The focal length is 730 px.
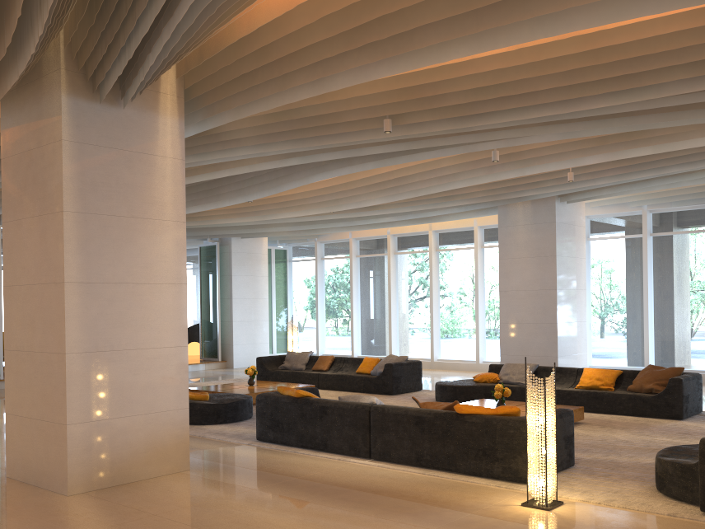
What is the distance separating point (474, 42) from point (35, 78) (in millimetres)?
4098

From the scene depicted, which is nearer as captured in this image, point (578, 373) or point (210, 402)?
point (210, 402)

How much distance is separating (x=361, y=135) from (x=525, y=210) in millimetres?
6327

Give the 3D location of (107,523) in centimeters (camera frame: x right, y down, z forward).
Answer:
(-186, 198, 561)

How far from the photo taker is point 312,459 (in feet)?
25.4

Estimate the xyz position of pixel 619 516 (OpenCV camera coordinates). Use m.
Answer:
(2.03, 1.91, 5.32)

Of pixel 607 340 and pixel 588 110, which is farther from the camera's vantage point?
pixel 607 340

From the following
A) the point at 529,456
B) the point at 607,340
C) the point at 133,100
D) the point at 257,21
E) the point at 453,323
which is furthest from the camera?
the point at 453,323

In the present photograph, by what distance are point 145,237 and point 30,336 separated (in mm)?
1387

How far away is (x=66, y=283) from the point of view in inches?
260

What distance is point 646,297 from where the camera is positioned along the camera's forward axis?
14.6 m

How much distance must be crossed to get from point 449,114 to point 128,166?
10.6 ft

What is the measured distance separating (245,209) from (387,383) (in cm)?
523

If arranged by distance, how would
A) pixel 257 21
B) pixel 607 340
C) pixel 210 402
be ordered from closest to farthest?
pixel 257 21
pixel 210 402
pixel 607 340

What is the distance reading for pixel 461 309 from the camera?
58.9 ft

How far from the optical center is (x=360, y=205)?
14025 mm

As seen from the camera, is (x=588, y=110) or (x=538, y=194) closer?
(x=588, y=110)

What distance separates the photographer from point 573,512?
5472 mm

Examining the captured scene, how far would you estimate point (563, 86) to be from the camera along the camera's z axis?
702 centimetres

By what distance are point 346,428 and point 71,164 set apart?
3.73 m

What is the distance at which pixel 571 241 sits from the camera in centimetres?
1380

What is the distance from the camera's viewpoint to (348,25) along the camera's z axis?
572 cm

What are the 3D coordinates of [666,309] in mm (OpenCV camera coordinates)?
(6408, 907, 14478)
